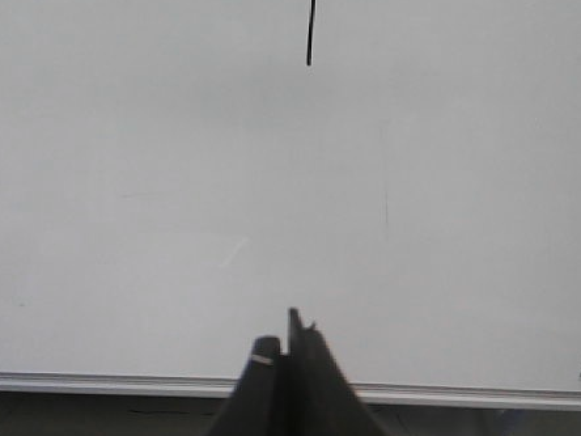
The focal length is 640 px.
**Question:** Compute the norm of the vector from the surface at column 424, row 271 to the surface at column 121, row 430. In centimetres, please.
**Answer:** ~87 centimeters.

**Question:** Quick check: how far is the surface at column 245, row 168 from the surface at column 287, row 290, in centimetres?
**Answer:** ~10 centimeters.

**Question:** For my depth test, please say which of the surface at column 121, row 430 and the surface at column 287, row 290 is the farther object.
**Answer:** The surface at column 121, row 430.

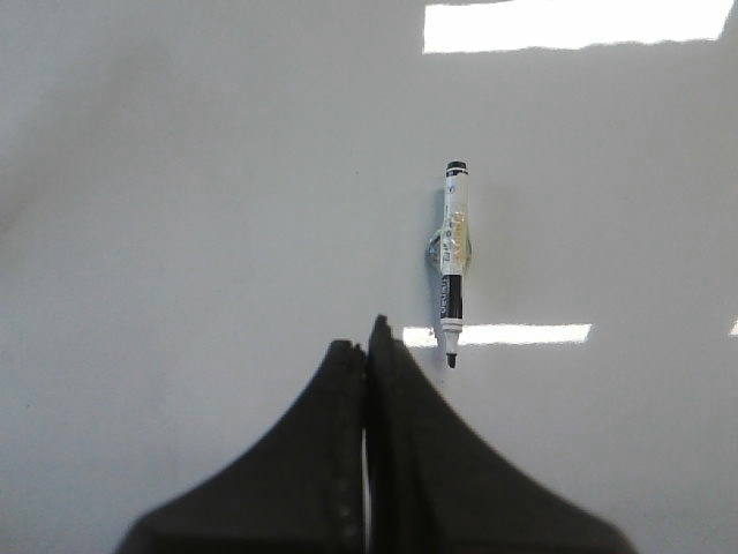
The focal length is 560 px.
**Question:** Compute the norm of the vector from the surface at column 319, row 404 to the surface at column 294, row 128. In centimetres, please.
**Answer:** ~34 centimeters.

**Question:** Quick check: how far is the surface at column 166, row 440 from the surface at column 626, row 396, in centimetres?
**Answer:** ~29 centimeters.

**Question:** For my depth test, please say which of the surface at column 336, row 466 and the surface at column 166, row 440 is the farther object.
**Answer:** The surface at column 166, row 440.

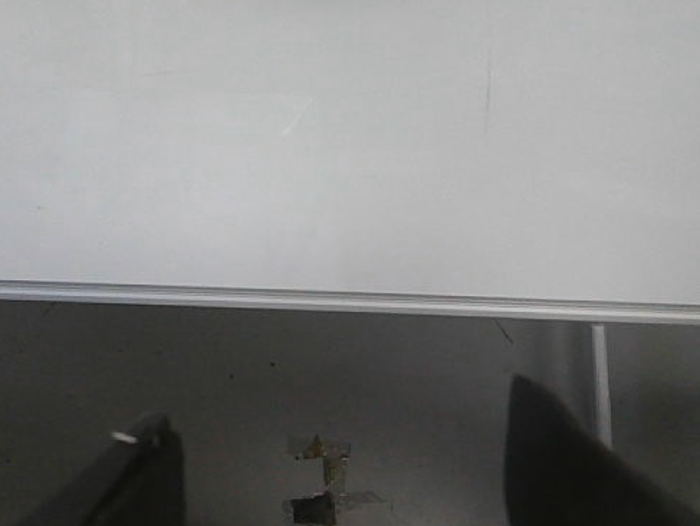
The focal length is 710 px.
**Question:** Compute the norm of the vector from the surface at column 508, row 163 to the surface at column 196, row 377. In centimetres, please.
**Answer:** ~83 centimeters.

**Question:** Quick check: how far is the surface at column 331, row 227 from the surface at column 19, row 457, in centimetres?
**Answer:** ~88 centimeters.

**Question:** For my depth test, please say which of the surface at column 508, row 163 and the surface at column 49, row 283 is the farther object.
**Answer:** The surface at column 49, row 283.

